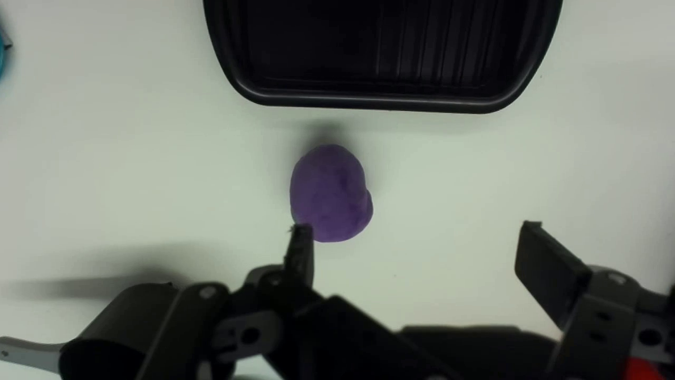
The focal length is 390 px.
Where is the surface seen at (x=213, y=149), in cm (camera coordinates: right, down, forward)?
(-11.3, -3.8, 34.7)

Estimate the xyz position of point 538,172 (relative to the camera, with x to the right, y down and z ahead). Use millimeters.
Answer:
(185, -18, 362)

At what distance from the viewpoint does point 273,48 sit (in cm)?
31.0

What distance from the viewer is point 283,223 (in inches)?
14.93

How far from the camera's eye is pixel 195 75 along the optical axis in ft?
1.055

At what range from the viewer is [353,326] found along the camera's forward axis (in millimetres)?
89

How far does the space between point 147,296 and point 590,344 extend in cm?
38.5

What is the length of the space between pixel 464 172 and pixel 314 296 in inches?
11.36

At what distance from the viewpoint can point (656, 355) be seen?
0.114 m

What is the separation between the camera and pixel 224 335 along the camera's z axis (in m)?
0.102

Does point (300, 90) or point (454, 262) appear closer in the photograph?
point (300, 90)

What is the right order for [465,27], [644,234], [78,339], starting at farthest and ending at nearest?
[644,234] → [78,339] → [465,27]

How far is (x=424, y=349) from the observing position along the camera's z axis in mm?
86

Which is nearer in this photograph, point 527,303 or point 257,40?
point 257,40

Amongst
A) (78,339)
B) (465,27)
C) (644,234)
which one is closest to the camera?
(465,27)

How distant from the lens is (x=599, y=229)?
1.275 ft

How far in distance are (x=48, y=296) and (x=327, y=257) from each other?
29.9 cm

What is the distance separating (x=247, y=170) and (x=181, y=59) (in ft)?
0.349

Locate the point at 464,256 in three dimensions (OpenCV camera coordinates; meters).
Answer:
(0.129, 0.067, 0.399)

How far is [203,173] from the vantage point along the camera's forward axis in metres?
0.357

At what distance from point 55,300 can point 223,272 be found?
0.186 metres

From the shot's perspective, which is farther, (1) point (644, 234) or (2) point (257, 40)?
(1) point (644, 234)

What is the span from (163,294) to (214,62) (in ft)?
0.755
